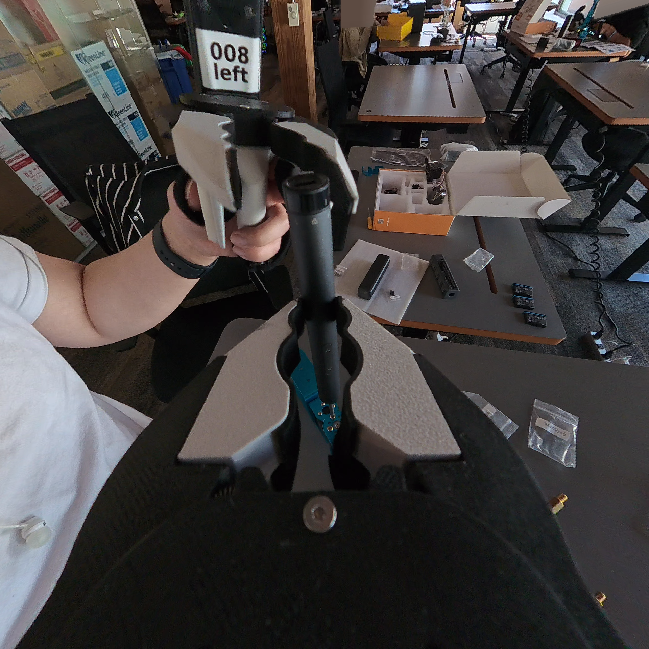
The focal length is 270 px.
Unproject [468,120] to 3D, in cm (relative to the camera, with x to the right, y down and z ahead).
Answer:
(85.3, -120.7, 161.1)

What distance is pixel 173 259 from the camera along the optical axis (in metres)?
0.267

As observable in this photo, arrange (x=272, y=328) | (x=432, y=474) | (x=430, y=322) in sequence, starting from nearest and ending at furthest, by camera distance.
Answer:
(x=432, y=474)
(x=272, y=328)
(x=430, y=322)

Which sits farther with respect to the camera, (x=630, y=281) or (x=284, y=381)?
(x=630, y=281)

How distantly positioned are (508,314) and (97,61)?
340.3cm

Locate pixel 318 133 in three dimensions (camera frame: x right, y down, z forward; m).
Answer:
(-0.004, -0.108, 0.154)

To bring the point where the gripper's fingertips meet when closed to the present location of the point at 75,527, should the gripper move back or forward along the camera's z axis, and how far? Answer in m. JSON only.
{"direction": "forward", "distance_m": 0.063}

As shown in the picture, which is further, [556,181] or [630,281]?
[630,281]

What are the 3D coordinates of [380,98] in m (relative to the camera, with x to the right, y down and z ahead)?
(0.377, -1.530, 1.844)

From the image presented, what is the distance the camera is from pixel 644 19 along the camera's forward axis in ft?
7.613

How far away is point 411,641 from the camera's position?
0.037m

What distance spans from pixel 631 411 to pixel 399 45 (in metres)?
3.623

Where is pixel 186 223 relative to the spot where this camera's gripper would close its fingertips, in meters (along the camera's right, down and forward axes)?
(-0.112, -0.070, 0.071)

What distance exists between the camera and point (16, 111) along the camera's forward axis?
1.719 metres

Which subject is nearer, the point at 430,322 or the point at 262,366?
the point at 262,366

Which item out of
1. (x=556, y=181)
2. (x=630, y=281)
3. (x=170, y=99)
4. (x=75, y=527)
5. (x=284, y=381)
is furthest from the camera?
(x=170, y=99)

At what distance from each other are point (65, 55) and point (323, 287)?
10.567 ft

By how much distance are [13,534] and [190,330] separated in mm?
1002

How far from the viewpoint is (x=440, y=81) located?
79.55 inches

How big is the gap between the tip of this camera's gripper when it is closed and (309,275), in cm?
3.8

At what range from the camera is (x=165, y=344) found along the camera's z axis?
108.2 centimetres

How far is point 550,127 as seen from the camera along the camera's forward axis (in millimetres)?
3125

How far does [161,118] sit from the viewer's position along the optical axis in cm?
13.4

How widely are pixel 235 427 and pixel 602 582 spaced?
337mm

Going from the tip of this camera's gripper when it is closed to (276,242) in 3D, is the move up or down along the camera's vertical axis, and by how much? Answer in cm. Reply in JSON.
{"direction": "up", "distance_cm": 5.3}

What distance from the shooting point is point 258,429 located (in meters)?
0.070

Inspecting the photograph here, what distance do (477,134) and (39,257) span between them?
428.3 centimetres
